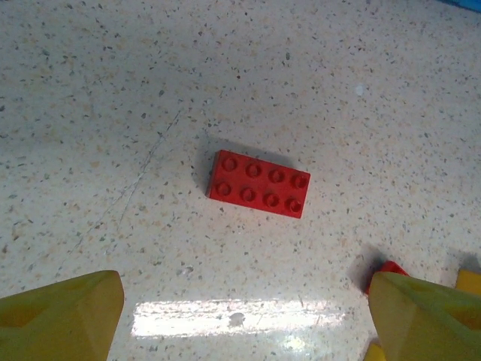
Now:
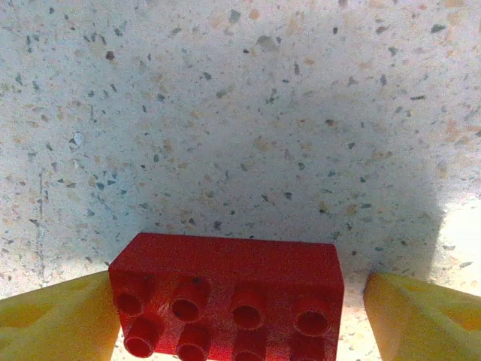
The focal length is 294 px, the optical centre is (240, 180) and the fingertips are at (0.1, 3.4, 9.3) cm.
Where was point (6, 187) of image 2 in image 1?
[154, 111]
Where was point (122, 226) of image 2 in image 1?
[211, 147]
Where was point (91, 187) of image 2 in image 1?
[204, 124]
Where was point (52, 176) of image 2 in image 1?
[186, 113]
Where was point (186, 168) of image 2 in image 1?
[252, 128]
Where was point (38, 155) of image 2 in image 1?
[184, 101]
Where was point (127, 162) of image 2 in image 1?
[227, 118]
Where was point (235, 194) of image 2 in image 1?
[269, 144]
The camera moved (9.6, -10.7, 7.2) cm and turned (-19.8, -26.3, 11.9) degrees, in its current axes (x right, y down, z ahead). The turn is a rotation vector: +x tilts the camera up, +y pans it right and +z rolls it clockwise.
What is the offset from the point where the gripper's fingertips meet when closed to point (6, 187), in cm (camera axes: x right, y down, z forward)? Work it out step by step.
Same point in image 1: (154, 111)
Lens distortion: small
Corrected for the turn = (154, 111) rotated by (19.8, 26.3, -11.9) degrees = (264, 2)
Parallax in x = 264 - 6 = 258 px
Pixels from centre = 264 - 240 = 24 px
Depth = (focal length · move right - pixels from centre · move ahead) / parallax = (294 · 9.6 - 24 · 7.2) / 258 = (2822.4 - 172.8) / 258 = 2649.6 / 258 = 10.3 cm
Right of the camera = (x - centre x) · depth / focal length = (6 - 240) · 10.3 / 294 = -8.2 cm
Down from the camera = (y - centre y) · depth / focal length = (187 - 180) · 10.3 / 294 = 0.2 cm
From the fingertips = (right, down, depth) - fingertips = (-8.2, 0.2, 10.3) - (0.1, 3.4, 9.3) = (-8.3, -3.2, 1.0) cm
Would closing now pinch that exact spot? no
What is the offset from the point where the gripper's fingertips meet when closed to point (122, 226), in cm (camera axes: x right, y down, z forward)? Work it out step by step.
Same point in image 1: (211, 147)
Lens distortion: small
Corrected for the turn = (211, 147) rotated by (19.8, 26.3, -11.9) degrees = (336, 21)
Parallax in x = 336 - 122 = 214 px
Pixels from centre = 336 - 240 = 96 px
Depth = (focal length · move right - pixels from centre · move ahead) / parallax = (294 · 9.6 - 96 · 7.2) / 214 = (2822.4 - 691.2) / 214 = 2131.2 / 214 = 10.0 cm
Right of the camera = (x - centre x) · depth / focal length = (122 - 240) · 10.0 / 294 = -4.0 cm
Down from the camera = (y - centre y) · depth / focal length = (226 - 180) · 10.0 / 294 = 1.6 cm
From the fingertips = (right, down, depth) - fingertips = (-4.0, 1.6, 10.0) - (0.1, 3.4, 9.3) = (-4.1, -1.8, 0.7) cm
Would closing now pinch that exact spot? maybe
